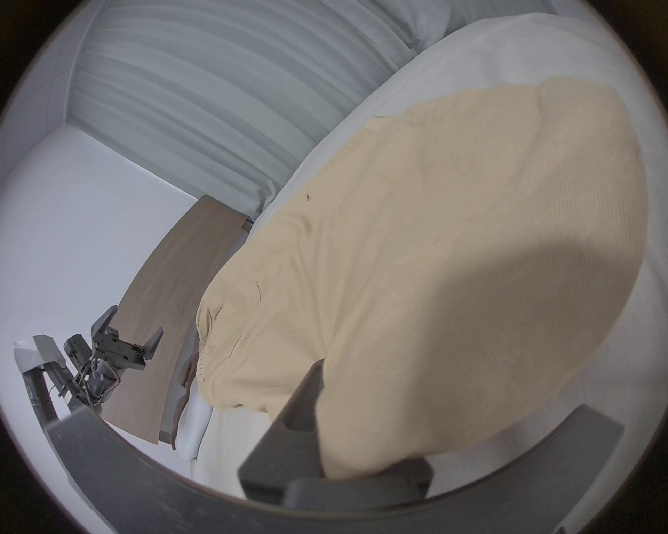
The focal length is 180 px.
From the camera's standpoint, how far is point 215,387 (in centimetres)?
21.2

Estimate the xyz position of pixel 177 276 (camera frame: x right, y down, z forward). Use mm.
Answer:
(-856, 49, 798)

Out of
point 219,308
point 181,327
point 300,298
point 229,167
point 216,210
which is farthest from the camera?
point 216,210

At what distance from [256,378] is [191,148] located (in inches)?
55.61

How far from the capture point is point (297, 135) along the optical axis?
2.925ft

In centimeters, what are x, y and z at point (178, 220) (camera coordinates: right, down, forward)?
(-100.1, -30.1, 92.5)

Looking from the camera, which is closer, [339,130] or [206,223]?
[339,130]

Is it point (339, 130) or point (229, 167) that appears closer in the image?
point (339, 130)

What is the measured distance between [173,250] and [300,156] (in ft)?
3.075

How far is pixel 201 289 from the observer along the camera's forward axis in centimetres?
86.3

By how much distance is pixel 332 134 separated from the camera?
2.339 ft

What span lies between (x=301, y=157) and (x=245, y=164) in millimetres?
381

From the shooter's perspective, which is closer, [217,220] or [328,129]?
[328,129]

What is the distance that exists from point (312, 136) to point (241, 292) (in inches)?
40.07

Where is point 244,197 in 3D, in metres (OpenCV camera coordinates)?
(-0.631, -0.493, 1.148)

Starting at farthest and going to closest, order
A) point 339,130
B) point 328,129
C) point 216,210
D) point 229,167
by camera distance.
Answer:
point 216,210, point 229,167, point 328,129, point 339,130

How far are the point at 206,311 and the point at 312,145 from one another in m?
1.032

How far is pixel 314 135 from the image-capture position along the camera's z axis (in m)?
0.893

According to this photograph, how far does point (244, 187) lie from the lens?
1.107 m

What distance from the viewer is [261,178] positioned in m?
1.096

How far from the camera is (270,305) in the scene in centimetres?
20.2

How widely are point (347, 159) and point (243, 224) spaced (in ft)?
4.192

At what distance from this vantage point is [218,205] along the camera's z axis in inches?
46.22
